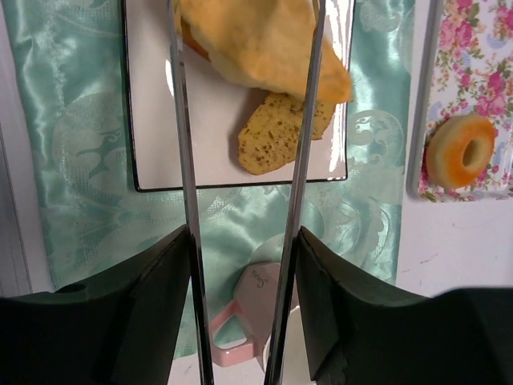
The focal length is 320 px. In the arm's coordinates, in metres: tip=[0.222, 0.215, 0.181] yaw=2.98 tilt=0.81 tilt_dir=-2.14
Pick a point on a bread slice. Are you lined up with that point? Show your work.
Bread slice: at (269, 136)
Going straight down, the gripper lands at: (186, 190)
Error right in the image ≈ 0.072 m
Error up in the image ≈ 0.048 m
Image right, in the arm's axes = (cos(yaw), sin(yaw)) = (cos(2.98), sin(2.98)) = (-0.987, 0.161)
Image up, in the arm's axes = (-sin(yaw), cos(yaw)) = (-0.161, -0.987)
Move = error right × image right + error up × image up = 0.072 × (-0.987, 0.161) + 0.048 × (-0.161, -0.987) = (-0.079, -0.036) m
New position = tip + move = (0.222, 0.215) + (-0.079, -0.036) = (0.143, 0.179) m
Distance to move = √((-0.079)² + (-0.036)²) = 0.087 m
Lined up (within 0.02 m)? 0.087 ≥ 0.02, so no
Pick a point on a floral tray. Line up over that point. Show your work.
Floral tray: at (469, 63)
Going straight down, the gripper lands at: (186, 190)
Error right in the image ≈ 0.362 m
Error up in the image ≈ 0.148 m
Image right, in the arm's axes = (cos(yaw), sin(yaw)) = (cos(2.98), sin(2.98)) = (-0.987, 0.161)
Image up, in the arm's axes = (-sin(yaw), cos(yaw)) = (-0.161, -0.987)
Move = error right × image right + error up × image up = 0.362 × (-0.987, 0.161) + 0.148 × (-0.161, -0.987) = (-0.381, -0.088) m
New position = tip + move = (0.222, 0.215) + (-0.381, -0.088) = (-0.159, 0.127) m
Distance to move = √((-0.381)² + (-0.088)²) = 0.391 m
Lined up before moving (within 0.02 m)? 0.391 ≥ 0.02, so no
